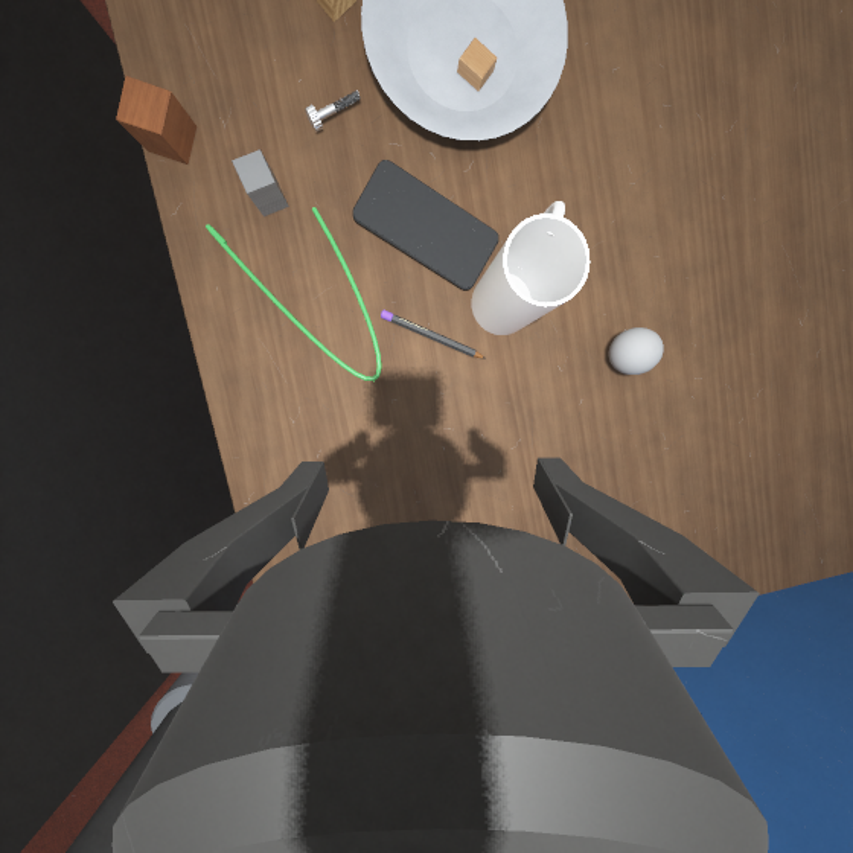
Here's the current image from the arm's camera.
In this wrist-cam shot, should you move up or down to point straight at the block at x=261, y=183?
up

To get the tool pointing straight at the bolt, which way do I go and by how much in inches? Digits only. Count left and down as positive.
[3.9, -8.3]

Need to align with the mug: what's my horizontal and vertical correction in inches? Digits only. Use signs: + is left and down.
[-4.3, -2.6]

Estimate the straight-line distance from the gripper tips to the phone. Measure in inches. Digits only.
12.8

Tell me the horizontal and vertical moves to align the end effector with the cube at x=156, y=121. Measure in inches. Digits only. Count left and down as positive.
[9.7, -7.4]

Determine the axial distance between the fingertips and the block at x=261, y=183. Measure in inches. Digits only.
10.6

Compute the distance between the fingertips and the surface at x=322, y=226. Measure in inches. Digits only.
13.3

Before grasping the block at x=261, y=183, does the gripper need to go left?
Yep

